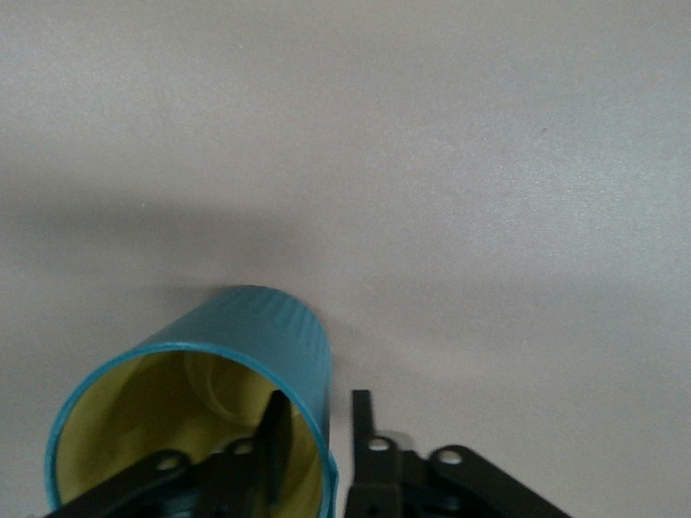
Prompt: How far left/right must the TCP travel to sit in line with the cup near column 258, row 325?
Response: left: 2 cm

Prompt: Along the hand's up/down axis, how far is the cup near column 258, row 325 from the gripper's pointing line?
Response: up: 4 cm

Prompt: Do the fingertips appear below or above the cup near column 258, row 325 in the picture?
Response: below

